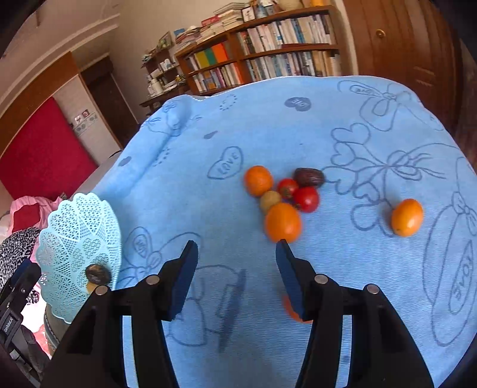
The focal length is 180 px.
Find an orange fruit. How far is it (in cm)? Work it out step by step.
Position in the image: (283, 222)
Opposite edges: (263, 221), (301, 222)
Apparent size = √((301 − 263)² + (222 − 221)²) = 38 px
Physical size ≈ 3.7 cm
Depth = focal length × physical size ÷ apparent size = 180 × 3.7 ÷ 38 = 17.5 cm
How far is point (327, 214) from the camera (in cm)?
18.4
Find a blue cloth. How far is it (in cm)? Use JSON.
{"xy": [208, 143], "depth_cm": 36.0}
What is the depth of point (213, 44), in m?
1.211
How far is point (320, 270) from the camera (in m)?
0.149
